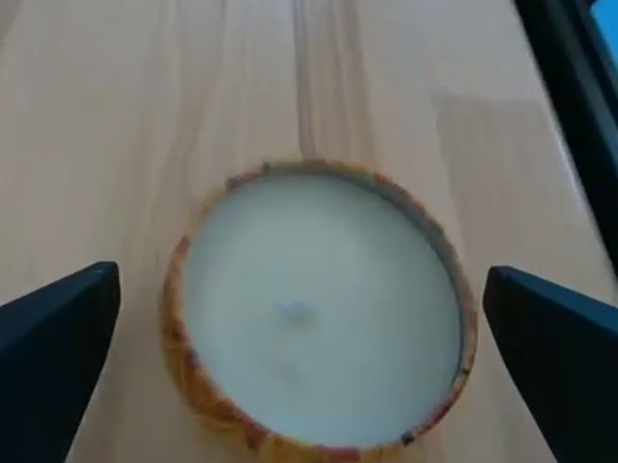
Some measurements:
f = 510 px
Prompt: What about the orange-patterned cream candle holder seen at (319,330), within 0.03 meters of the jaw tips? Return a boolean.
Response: true

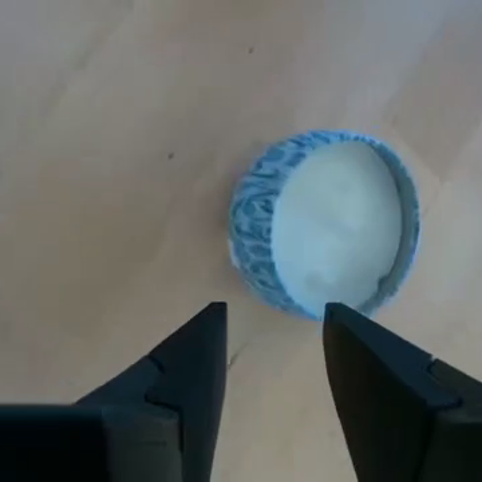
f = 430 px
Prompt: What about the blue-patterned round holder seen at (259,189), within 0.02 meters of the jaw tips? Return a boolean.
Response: false

